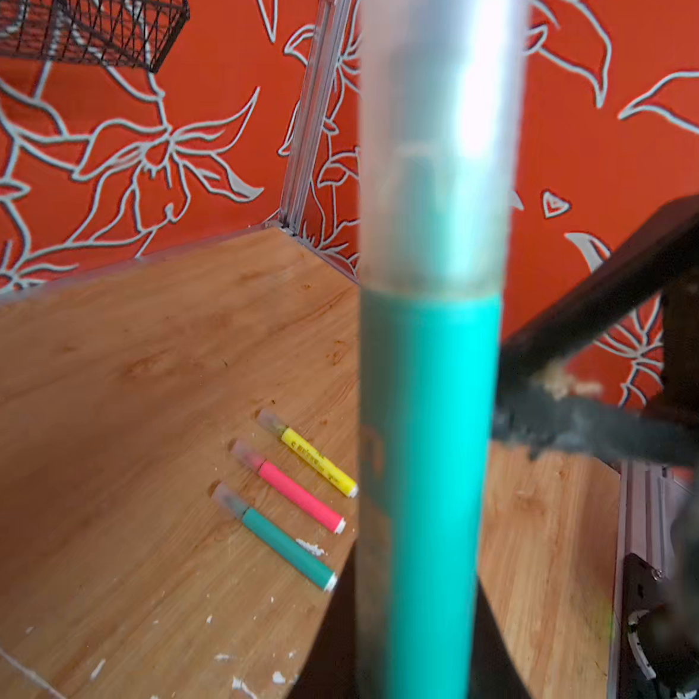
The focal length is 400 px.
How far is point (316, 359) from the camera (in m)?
0.547
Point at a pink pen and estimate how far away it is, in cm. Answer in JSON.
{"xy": [253, 459], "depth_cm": 40.0}
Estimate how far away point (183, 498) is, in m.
0.361
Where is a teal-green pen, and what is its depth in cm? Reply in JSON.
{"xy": [265, 529], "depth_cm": 35.8}
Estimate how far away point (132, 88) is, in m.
0.464
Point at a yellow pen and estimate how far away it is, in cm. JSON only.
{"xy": [268, 420], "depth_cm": 44.0}
